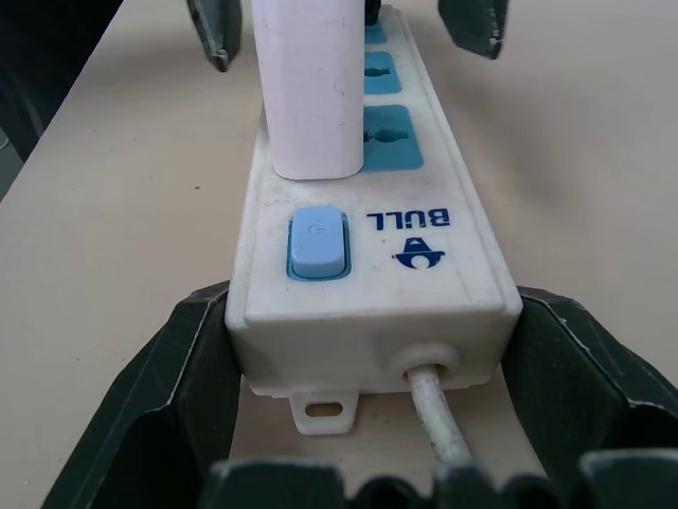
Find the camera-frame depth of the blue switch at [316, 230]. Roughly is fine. 85 millimetres
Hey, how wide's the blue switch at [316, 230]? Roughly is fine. 11 millimetres
